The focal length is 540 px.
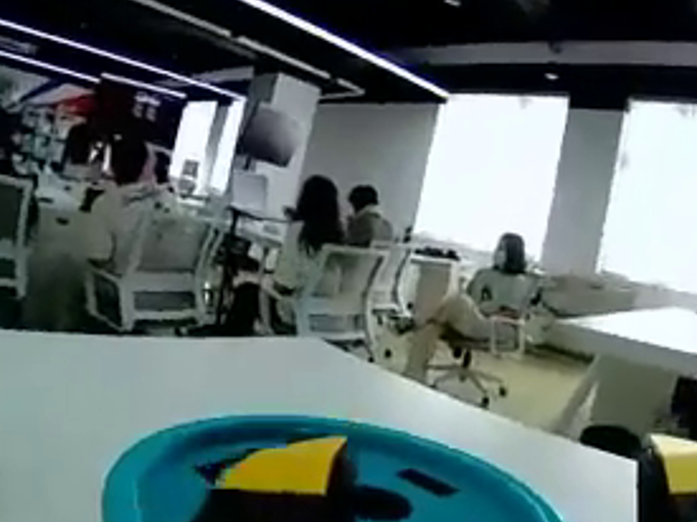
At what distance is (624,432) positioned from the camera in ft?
6.954

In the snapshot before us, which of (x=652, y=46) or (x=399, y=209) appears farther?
(x=399, y=209)

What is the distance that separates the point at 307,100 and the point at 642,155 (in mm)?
3622

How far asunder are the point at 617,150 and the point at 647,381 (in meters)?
2.661

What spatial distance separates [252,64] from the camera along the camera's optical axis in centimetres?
593.0

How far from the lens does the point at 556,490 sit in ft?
2.050

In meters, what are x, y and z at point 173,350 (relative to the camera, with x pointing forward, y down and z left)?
(0.949, 0.167, 0.331)

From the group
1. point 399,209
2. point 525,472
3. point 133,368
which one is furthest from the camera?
point 399,209

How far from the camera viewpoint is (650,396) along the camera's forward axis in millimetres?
2606

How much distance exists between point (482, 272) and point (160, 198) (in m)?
2.035

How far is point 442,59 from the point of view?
15.822 ft

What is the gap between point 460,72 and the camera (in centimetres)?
528.1

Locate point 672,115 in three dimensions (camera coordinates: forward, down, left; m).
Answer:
(4.114, -1.337, -2.944)

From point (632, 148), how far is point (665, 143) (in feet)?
1.079

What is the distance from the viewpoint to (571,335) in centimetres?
213.2

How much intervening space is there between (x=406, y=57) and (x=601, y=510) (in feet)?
16.860

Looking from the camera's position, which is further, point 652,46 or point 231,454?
point 652,46

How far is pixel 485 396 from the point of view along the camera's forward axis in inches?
133.14

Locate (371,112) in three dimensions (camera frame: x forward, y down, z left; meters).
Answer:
(5.695, -1.611, -0.219)

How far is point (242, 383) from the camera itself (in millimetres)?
871

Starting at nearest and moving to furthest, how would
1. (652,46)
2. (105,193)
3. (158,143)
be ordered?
(105,193)
(158,143)
(652,46)

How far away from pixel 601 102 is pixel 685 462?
5316 millimetres
